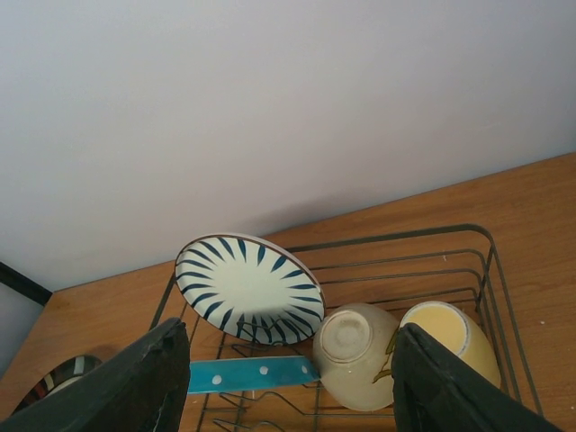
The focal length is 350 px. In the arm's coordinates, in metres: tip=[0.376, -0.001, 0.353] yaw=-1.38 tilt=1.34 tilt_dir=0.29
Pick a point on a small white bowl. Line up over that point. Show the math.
Small white bowl: at (355, 337)
Going straight down, the gripper lands: below the picture
Offset right in the picture ≈ -0.044 m
Offset up in the picture ≈ 0.138 m
Picture right, in the arm's axes = (cos(yaw), sin(yaw)) = (cos(-1.38), sin(-1.38)) = (0.190, -0.982)
Picture up, in the arm's axes = (-sin(yaw), cos(yaw)) = (0.982, 0.190)
Move = offset right × picture right + offset up × picture up = -0.044 × (0.190, -0.982) + 0.138 × (0.982, 0.190) = (0.127, 0.069) m
New position = tip + move = (0.376, -0.001) + (0.127, 0.069) = (0.503, 0.068) m
Distance to move = √(0.127² + 0.069²) = 0.145 m
Lined up before moving (within 0.02 m)? 0.145 ≥ 0.02, so no
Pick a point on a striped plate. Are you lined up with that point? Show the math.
Striped plate: at (240, 281)
Going straight down, the gripper lands: below the picture
Offset right in the picture ≈ -0.171 m
Offset up in the picture ≈ 0.227 m
Picture right, in the arm's axes = (cos(yaw), sin(yaw)) = (cos(-1.38), sin(-1.38)) = (0.190, -0.982)
Picture up, in the arm's axes = (-sin(yaw), cos(yaw)) = (0.982, 0.190)
Move = offset right × picture right + offset up × picture up = -0.171 × (0.190, -0.982) + 0.227 × (0.982, 0.190) = (0.190, 0.211) m
New position = tip + move = (0.376, -0.001) + (0.190, 0.211) = (0.566, 0.210) m
Distance to move = √(0.190² + 0.211²) = 0.284 m
Lined up (within 0.02 m)? 0.284 ≥ 0.02, so no
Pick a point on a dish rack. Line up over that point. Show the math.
Dish rack: at (399, 270)
Going straight down, the gripper lands: below the picture
Offset right in the picture ≈ 0.015 m
Offset up in the picture ≈ 0.262 m
Picture right, in the arm's axes = (cos(yaw), sin(yaw)) = (cos(-1.38), sin(-1.38)) = (0.190, -0.982)
Picture up, in the arm's axes = (-sin(yaw), cos(yaw)) = (0.982, 0.190)
Move = offset right × picture right + offset up × picture up = 0.015 × (0.190, -0.982) + 0.262 × (0.982, 0.190) = (0.260, 0.035) m
New position = tip + move = (0.376, -0.001) + (0.260, 0.035) = (0.636, 0.034) m
Distance to move = √(0.260² + 0.035²) = 0.262 m
Lined up before moving (within 0.02 m)? 0.262 ≥ 0.02, so no
